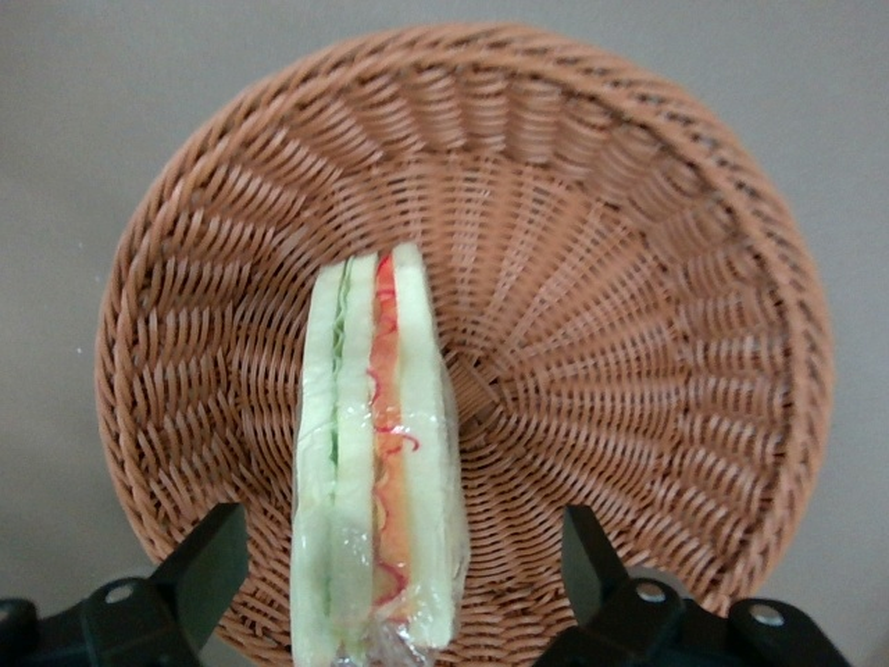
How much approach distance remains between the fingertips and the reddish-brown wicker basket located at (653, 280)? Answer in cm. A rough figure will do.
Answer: Around 9 centimeters to go.
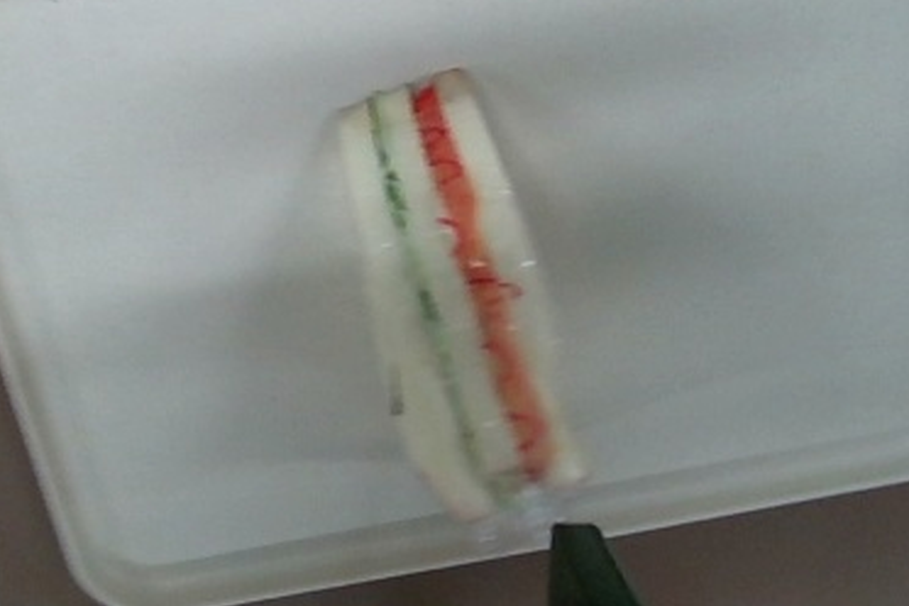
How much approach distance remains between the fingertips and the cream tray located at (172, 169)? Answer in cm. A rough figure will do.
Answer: Around 19 centimeters to go.
